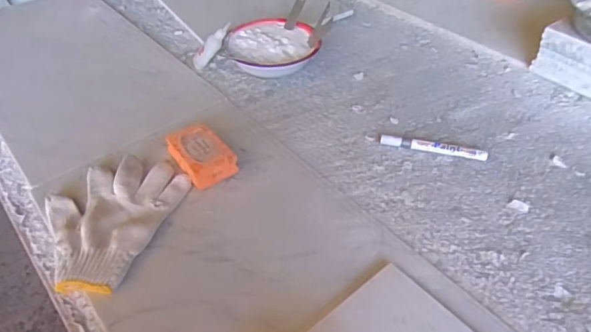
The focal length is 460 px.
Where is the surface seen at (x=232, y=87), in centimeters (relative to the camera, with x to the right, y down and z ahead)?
(-10.6, -13.2, 77.1)

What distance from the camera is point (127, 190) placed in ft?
1.88

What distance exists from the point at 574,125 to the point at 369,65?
1.117ft

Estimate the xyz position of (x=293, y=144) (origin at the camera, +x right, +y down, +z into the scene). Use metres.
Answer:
(-0.003, -0.031, 0.663)

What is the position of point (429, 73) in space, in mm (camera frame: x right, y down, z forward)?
(234, -163, 802)

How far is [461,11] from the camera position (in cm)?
96.4

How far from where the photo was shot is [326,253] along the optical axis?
50.8 centimetres

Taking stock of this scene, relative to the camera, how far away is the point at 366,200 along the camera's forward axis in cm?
58.2

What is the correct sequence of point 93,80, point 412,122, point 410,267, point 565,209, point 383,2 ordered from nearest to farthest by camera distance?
point 410,267, point 565,209, point 412,122, point 93,80, point 383,2

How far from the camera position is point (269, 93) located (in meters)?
0.76

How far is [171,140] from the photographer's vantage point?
2.001ft

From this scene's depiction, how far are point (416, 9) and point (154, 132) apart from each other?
0.62 metres

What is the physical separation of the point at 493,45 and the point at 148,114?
637mm

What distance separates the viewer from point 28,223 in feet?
1.86

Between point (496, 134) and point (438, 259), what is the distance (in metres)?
0.26

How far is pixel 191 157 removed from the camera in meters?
0.59

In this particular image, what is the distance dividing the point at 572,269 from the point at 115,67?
758mm

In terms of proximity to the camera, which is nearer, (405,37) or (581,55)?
(581,55)

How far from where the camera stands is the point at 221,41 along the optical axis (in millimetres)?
795

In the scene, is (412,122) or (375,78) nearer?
(412,122)

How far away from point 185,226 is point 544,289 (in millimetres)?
403

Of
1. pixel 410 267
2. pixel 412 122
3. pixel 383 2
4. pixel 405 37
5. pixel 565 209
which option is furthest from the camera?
pixel 383 2

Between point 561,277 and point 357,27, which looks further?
point 357,27
